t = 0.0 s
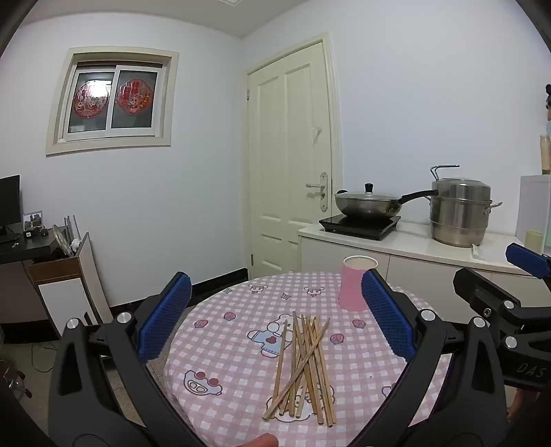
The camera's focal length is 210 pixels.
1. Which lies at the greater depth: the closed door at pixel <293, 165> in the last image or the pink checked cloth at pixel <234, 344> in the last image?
the closed door
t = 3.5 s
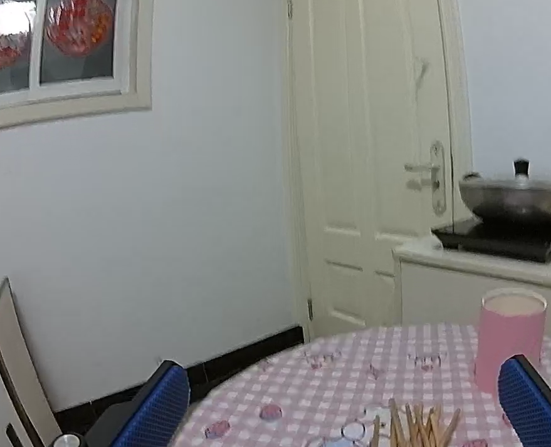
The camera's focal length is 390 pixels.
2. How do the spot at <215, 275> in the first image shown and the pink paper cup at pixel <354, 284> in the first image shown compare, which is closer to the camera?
the pink paper cup at pixel <354, 284> in the first image shown
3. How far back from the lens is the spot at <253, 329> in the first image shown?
0.38 m
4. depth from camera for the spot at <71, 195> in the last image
1.40 m
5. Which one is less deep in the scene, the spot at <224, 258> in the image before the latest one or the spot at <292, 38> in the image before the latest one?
the spot at <292, 38> in the image before the latest one
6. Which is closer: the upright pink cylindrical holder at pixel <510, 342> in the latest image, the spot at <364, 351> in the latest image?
the upright pink cylindrical holder at pixel <510, 342> in the latest image
